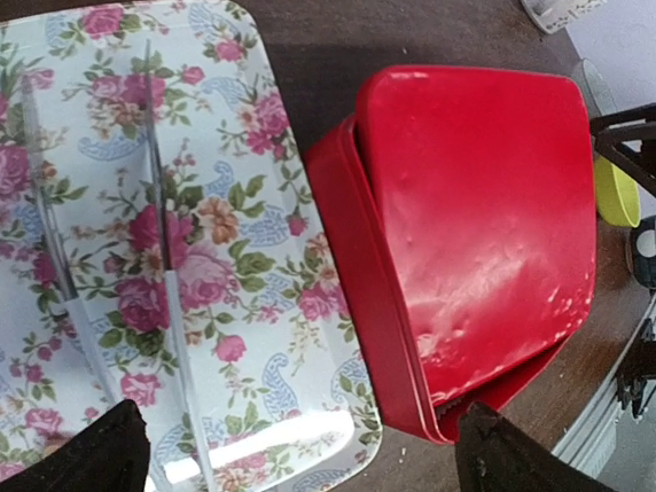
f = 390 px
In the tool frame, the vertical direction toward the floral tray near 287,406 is down.
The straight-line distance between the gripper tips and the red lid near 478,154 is 0.159m.
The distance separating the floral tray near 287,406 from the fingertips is 0.110m.
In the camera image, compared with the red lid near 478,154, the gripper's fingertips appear lower.
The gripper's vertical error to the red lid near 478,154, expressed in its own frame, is 0.045m up.
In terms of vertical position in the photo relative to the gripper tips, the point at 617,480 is further down.
